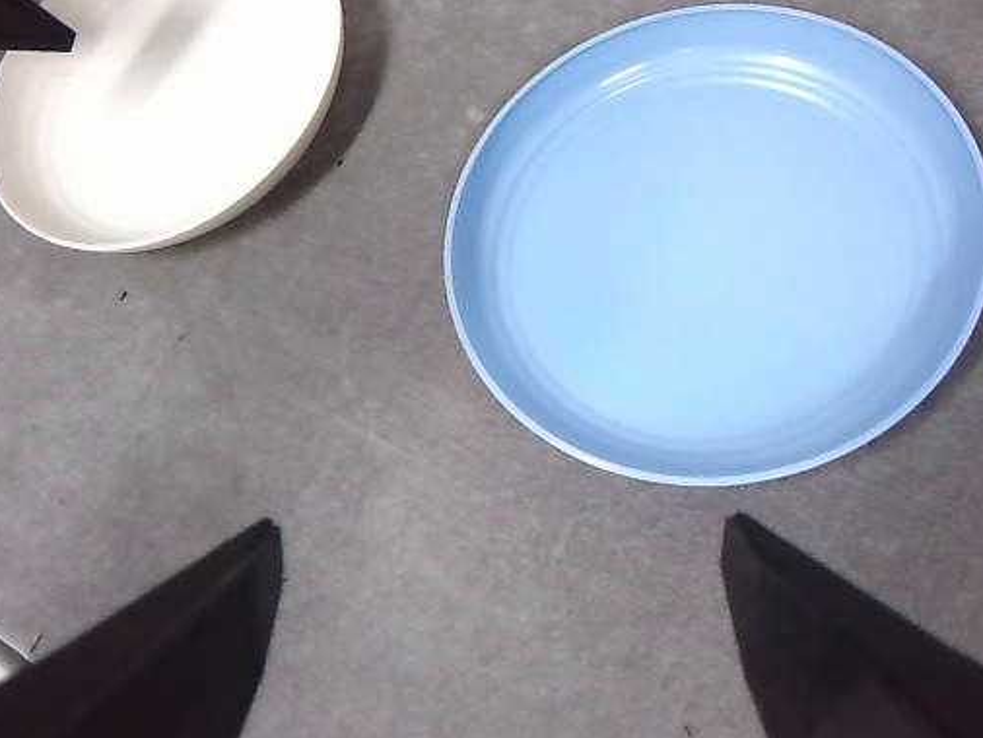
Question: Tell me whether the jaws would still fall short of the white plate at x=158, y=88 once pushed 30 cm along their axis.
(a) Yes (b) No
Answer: a

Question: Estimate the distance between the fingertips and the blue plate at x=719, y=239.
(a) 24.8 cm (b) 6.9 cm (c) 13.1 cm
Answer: a

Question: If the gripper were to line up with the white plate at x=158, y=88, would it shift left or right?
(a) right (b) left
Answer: b

